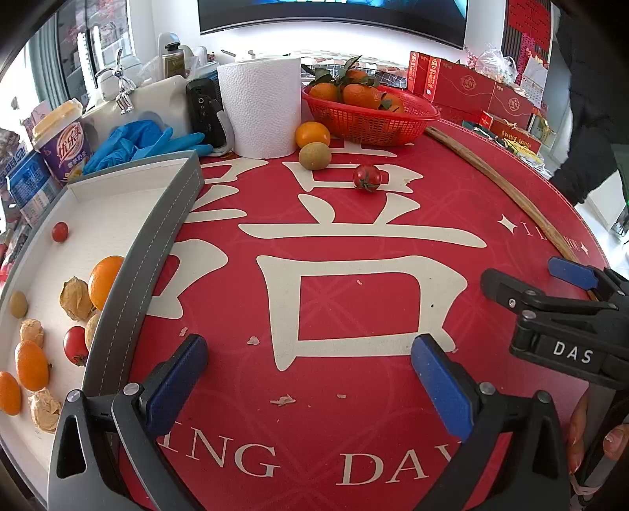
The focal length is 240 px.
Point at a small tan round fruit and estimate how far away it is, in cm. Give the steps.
Location: (315, 157)
Edges: (298, 156), (331, 156)
Span in pixels = 331 - 298 = 33 px
Actual span ≈ 2.8 cm
Distance from the camera = focal length × actual span / span in pixels = 240 × 2.8 / 33 = 20.4 cm
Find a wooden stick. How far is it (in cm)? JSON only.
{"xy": [470, 157], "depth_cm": 23.1}
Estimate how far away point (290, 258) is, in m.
0.144
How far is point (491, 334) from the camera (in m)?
0.112
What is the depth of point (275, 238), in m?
0.154
